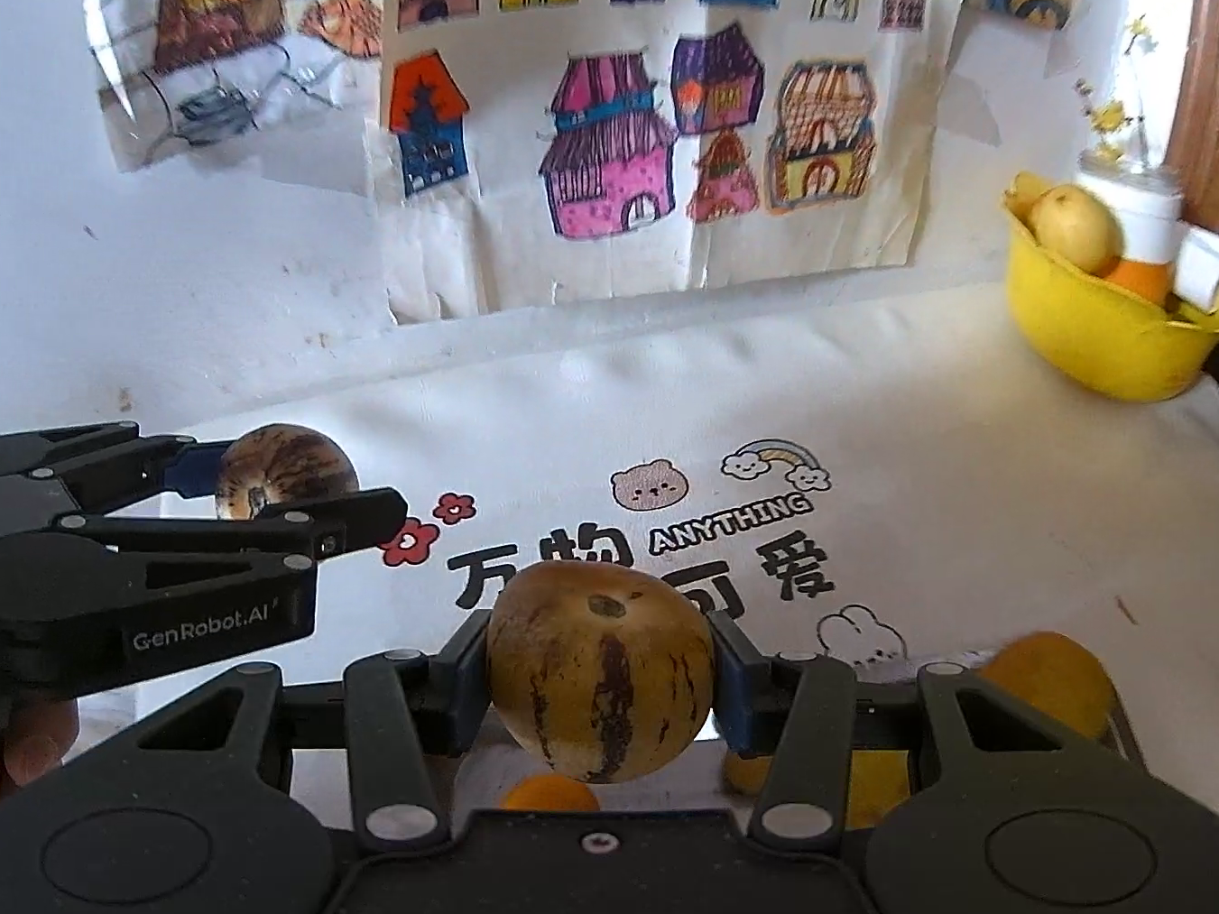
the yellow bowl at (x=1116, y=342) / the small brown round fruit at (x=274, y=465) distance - 18.2 inches
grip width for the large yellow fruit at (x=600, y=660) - 1.6 inches
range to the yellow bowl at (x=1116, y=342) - 13.2 inches
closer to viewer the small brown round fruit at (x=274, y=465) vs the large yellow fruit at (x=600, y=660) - The large yellow fruit
